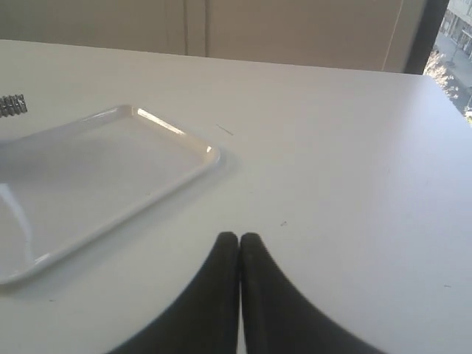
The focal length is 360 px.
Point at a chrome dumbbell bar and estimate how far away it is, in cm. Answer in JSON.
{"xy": [12, 105], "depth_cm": 42.7}
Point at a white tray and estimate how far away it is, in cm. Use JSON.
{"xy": [74, 178], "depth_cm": 38.7}
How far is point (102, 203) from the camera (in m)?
0.355
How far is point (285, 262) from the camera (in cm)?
30.2
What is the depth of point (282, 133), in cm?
47.6
